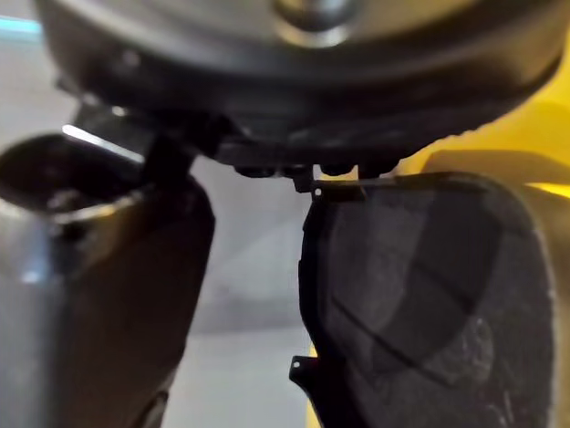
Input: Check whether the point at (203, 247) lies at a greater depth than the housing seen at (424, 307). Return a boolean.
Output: false
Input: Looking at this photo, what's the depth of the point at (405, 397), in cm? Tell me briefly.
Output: The range from the camera to the point at (405, 397) is 14.1 centimeters.
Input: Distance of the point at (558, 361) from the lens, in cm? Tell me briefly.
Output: Relative to the camera, the point at (558, 361) sits at a depth of 6.8 centimeters.
